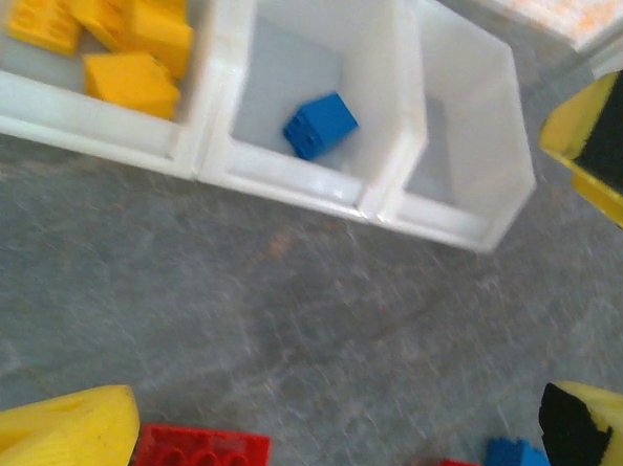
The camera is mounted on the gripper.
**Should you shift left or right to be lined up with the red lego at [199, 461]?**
left

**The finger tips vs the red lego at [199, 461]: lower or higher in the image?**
higher

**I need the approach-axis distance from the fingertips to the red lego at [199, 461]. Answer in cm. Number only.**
6.8

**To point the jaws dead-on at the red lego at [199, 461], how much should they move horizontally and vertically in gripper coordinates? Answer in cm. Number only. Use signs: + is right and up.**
[-6.7, -11.1]

